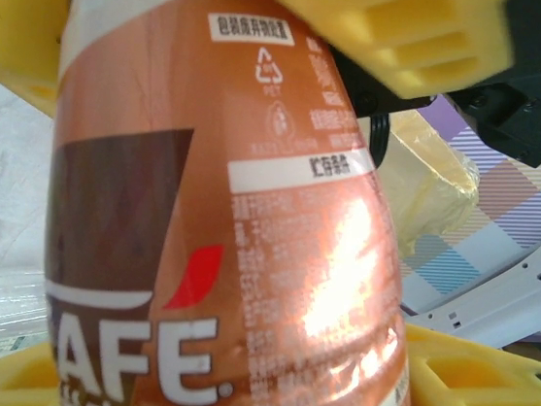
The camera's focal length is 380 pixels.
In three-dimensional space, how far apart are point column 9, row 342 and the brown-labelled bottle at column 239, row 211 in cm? Approximately 37.0 cm.
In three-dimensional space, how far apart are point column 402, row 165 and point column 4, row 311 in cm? Approximately 39.2 cm.
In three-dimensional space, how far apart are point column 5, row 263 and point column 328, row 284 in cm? Approximately 40.4 cm.
